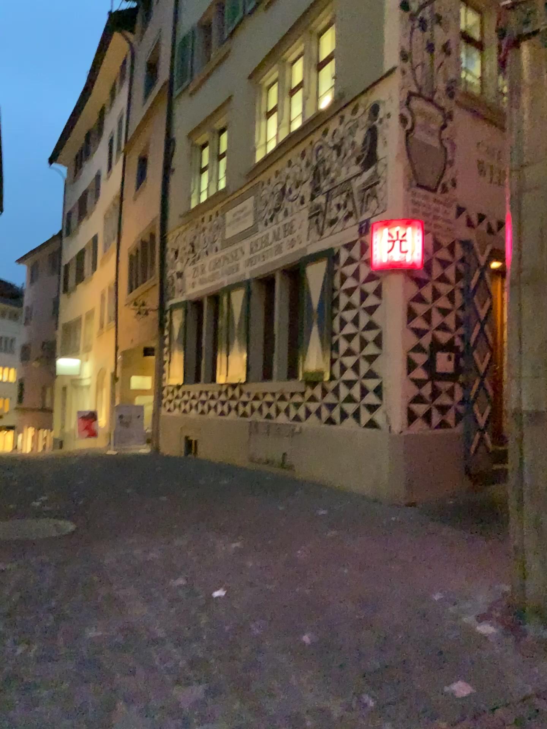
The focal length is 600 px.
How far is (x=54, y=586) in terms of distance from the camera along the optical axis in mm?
3510

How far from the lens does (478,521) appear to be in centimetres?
495

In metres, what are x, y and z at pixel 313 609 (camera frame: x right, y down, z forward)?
(0.23, 1.39, 3.32)

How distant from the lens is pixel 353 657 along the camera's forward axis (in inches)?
110

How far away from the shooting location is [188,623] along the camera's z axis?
310 centimetres

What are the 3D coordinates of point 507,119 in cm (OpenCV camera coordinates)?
(137, -138, 351)

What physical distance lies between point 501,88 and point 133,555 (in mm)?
3762

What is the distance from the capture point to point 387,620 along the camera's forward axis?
3.18m

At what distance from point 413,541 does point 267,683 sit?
2226mm

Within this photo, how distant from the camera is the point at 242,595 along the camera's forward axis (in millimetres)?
3502

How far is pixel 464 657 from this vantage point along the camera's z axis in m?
2.81

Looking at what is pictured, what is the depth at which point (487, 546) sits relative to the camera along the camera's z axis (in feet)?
14.2

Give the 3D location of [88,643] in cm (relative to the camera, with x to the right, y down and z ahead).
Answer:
(-86, 135, 283)

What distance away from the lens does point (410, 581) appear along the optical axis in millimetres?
3734
